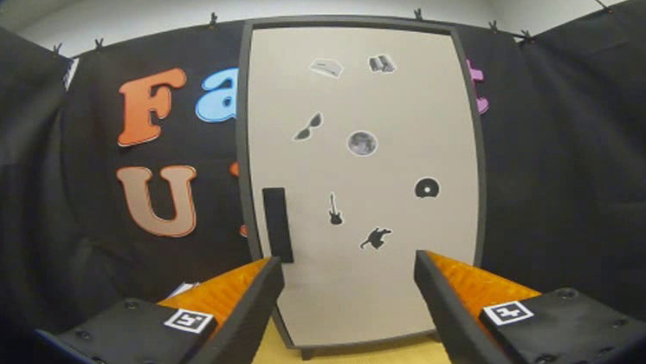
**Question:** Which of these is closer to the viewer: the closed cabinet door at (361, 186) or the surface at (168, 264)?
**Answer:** closed cabinet door at (361, 186)

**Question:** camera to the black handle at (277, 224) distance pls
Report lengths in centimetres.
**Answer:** 41.1

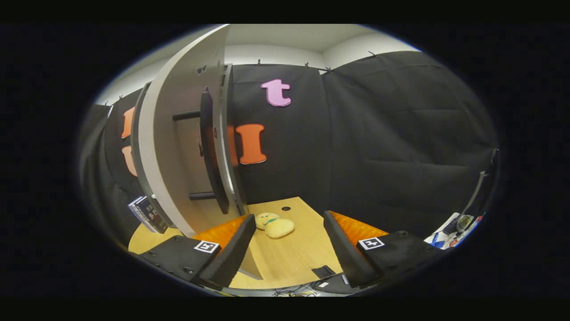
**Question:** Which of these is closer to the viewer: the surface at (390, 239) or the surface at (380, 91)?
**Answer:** surface at (390, 239)

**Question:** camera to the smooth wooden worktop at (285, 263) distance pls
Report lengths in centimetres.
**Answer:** 49.4

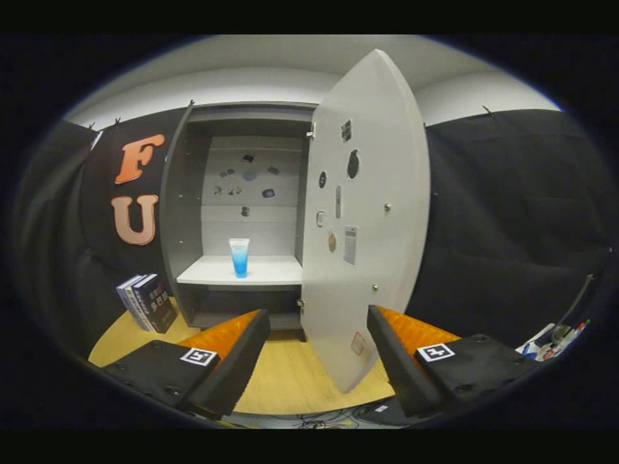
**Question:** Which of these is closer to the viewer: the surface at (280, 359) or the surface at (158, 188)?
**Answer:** surface at (280, 359)

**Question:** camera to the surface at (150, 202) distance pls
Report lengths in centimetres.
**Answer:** 67.8

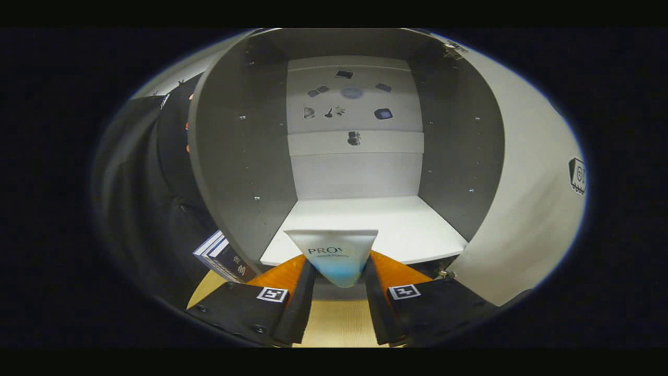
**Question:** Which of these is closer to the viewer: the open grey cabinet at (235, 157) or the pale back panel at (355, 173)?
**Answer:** open grey cabinet

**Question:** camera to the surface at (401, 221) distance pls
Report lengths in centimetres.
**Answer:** 36.2

